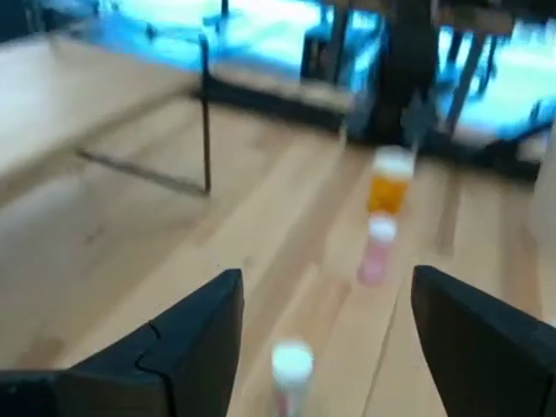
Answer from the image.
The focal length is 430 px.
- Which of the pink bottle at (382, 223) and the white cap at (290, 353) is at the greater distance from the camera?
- the pink bottle
